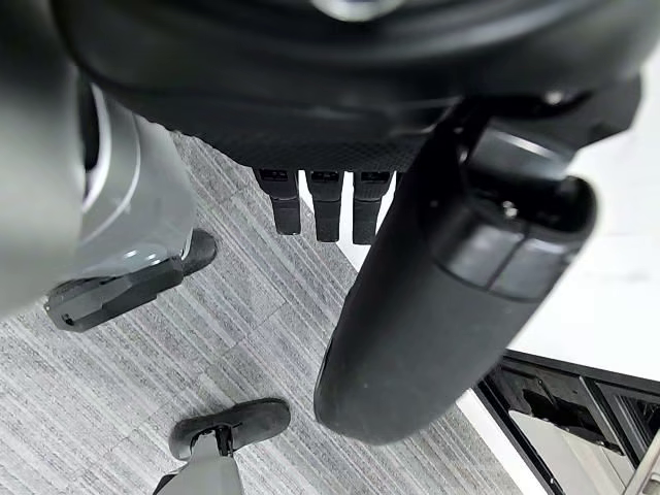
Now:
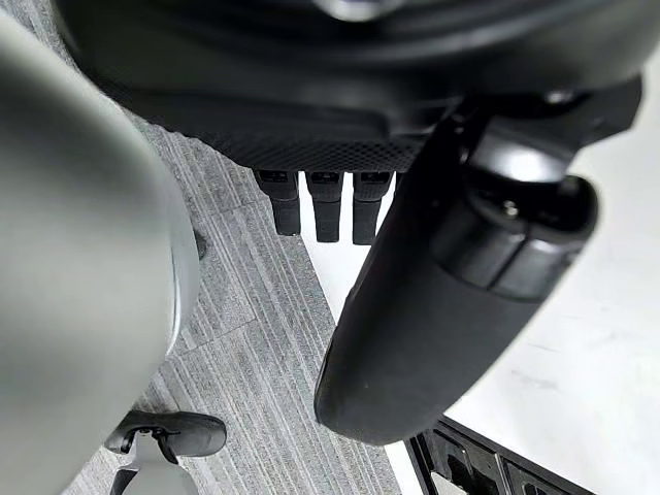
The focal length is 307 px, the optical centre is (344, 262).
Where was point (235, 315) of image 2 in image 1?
[265, 303]
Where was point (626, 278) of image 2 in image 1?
out of view
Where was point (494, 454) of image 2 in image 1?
[578, 377]
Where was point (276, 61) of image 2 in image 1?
on the gripper
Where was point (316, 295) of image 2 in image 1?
[340, 263]
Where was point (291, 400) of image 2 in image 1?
hidden
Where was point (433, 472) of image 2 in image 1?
[511, 411]
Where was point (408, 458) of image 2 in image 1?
[481, 403]
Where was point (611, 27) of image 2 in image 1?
on the gripper
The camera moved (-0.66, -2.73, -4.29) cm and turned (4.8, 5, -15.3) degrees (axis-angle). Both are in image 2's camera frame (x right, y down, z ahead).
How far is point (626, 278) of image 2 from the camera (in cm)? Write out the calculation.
Match in image 1: out of view, so can't triangulate
Estimated depth: about 19.4 cm
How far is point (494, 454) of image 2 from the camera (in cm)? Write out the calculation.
Match in image 1: (578, 377)
Lens distortion: small
Without the rotation = (578, 377) rotated by (-4.8, -5, 15.3) degrees = (507, 454)
Parallax in x = 507 - 494 = 13 px
Pixels from centre = 507 - 344 = 163 px
Depth = (focal length * move right - pixels from centre * move ahead) / parallax = (307 * (-0.66) - 163 * (-4.29)) / 13 = (-202.62 - (-699.27)) / 13 = 496.65 / 13 = 38.2 cm
